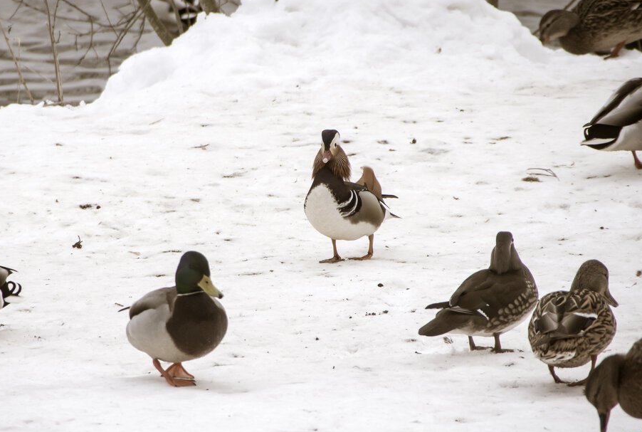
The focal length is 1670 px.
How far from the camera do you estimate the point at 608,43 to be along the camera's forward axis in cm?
2061

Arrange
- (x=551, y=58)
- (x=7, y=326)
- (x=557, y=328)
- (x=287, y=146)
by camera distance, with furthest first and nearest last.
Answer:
(x=551, y=58), (x=287, y=146), (x=7, y=326), (x=557, y=328)

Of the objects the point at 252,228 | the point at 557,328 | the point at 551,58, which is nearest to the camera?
the point at 557,328

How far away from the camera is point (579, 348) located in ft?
23.3

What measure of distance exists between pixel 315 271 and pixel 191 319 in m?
3.76

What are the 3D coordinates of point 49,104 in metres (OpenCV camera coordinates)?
(-3.33, -1.37, 20.35)

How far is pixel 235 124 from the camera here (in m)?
17.0

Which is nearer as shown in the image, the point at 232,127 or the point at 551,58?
the point at 232,127

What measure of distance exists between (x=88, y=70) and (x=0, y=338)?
1961cm

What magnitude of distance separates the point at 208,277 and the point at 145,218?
5.58m

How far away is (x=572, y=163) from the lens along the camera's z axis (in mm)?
14601

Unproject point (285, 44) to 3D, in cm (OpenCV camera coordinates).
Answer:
(-44, -210, 2041)

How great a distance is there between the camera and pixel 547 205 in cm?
1298

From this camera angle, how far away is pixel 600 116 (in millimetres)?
13491

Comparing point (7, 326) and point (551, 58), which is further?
point (551, 58)

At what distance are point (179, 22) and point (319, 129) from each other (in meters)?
6.94

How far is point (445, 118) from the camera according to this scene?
1704cm

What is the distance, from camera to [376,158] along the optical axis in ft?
50.3

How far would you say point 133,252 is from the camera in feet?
39.7

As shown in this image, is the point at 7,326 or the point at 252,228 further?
the point at 252,228

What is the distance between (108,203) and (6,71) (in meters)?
14.6

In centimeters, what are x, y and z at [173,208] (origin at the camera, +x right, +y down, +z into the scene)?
(-120, -6, 1354)

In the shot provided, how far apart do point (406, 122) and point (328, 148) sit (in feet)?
17.6
